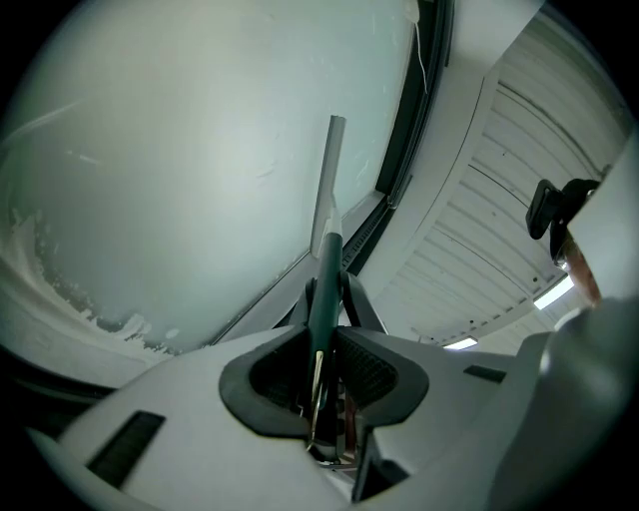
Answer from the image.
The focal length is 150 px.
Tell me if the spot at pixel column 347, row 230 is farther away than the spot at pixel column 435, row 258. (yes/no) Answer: No
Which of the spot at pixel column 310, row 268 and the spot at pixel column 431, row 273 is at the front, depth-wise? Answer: spot at pixel column 310, row 268
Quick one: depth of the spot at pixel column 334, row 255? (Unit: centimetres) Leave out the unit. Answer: 12.9
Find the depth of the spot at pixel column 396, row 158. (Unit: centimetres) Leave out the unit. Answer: 40.2
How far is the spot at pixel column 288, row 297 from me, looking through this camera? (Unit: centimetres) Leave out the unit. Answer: 26.4
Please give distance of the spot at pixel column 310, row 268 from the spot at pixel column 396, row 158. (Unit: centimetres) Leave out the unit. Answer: 43.7
